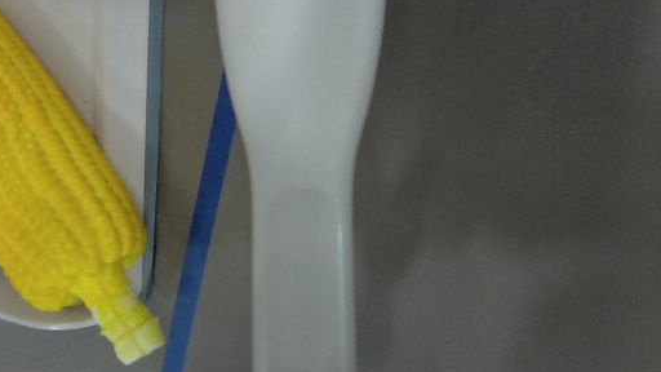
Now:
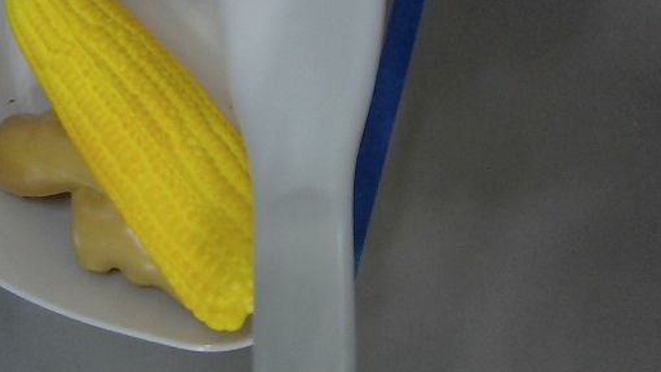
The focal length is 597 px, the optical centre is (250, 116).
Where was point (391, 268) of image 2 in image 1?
[225, 259]
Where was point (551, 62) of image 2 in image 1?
hidden
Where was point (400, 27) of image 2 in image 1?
hidden
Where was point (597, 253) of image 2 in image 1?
[386, 254]
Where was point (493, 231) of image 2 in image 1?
hidden
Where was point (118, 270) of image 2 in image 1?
out of view
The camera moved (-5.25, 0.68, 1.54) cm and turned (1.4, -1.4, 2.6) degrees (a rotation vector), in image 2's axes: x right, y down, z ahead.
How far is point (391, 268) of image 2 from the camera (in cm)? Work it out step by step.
Same point in image 1: (225, 259)
Lens distortion: small
Without the rotation = (225, 259) rotated by (-1.4, 1.4, -2.6) degrees = (246, 275)
Parallax in x = 246 - 391 = -145 px
Pixels from centre = 246 - 250 = -4 px
Depth = (focal length · move right - pixels from centre · move ahead) / parallax = (597 · (-5.25) - (-4) · 1.54) / (-145) = (-3134.25 - (-6.16)) / (-145) = -3128.09 / (-145) = 21.6 cm
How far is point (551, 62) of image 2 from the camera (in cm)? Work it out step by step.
Same point in image 1: hidden, so can't triangulate
Estimated depth ≈ 17.7 cm
